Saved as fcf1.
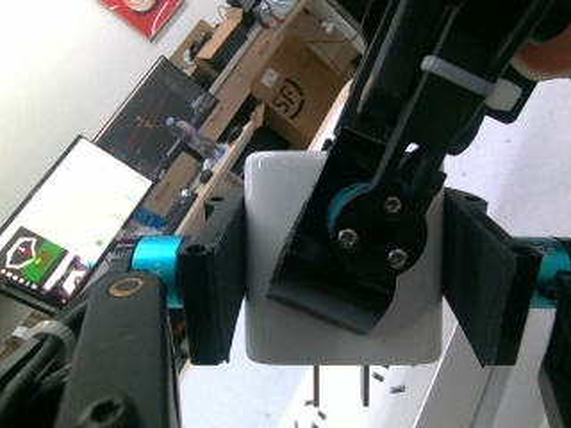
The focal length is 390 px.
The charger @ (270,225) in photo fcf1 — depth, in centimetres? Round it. 8 centimetres, roughly.
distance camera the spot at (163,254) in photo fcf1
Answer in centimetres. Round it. It's about 8 centimetres away.
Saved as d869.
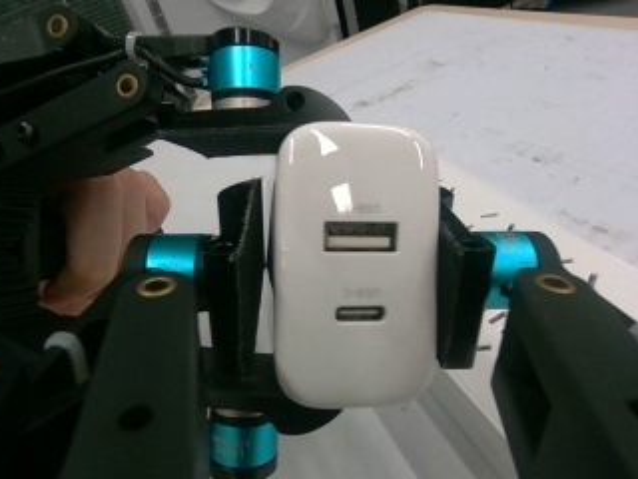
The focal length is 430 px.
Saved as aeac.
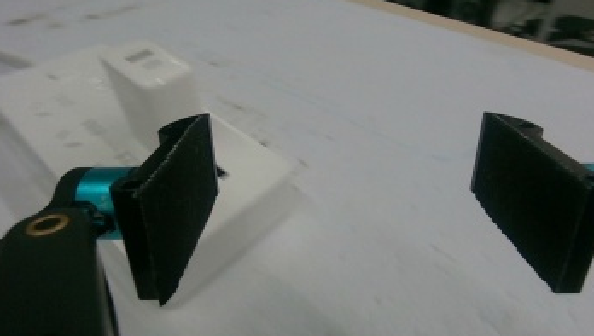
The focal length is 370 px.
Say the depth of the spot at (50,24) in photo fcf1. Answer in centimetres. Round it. Looks like 242 centimetres.
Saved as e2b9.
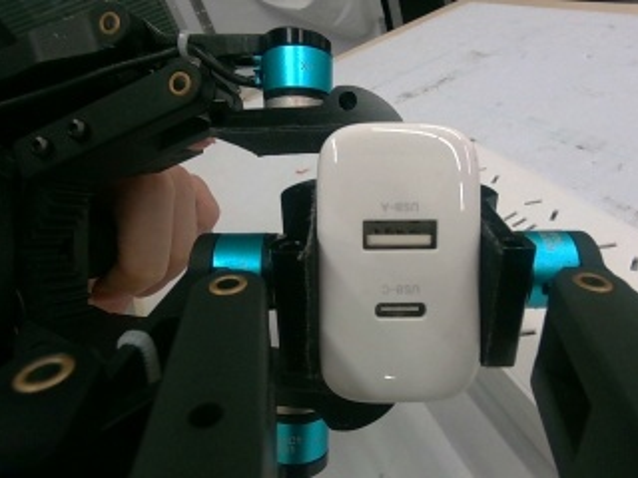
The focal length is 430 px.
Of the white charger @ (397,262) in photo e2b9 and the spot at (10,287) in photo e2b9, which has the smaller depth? The white charger @ (397,262) in photo e2b9 is nearer.
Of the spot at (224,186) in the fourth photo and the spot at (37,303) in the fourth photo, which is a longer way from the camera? the spot at (224,186) in the fourth photo
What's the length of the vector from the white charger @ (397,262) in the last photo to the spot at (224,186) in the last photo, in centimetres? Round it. I'd say 33 centimetres.
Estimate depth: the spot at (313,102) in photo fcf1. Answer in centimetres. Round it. 263 centimetres.
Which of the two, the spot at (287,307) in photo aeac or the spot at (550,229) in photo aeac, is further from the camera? I think the spot at (287,307) in photo aeac.
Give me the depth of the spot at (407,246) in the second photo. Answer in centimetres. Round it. 9 centimetres or so.
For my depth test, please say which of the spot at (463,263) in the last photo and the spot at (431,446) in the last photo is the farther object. The spot at (431,446) in the last photo, I'd say.
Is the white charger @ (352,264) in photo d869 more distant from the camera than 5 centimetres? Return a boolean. true
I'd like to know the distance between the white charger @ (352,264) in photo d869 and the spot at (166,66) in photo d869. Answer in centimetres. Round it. That's roughly 6 centimetres.
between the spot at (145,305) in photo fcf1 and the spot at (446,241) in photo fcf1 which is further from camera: I think the spot at (446,241) in photo fcf1.
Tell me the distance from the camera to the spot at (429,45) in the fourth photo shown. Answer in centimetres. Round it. About 51 centimetres.
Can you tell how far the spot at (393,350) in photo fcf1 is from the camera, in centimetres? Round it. The camera is 8 centimetres from the spot at (393,350) in photo fcf1.
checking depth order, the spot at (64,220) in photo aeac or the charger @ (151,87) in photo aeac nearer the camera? The spot at (64,220) in photo aeac is the nearer one.
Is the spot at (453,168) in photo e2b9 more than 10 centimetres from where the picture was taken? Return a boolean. false
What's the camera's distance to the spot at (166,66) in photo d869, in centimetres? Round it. It's 9 centimetres away.
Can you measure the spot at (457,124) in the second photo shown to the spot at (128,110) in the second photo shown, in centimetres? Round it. approx 31 centimetres
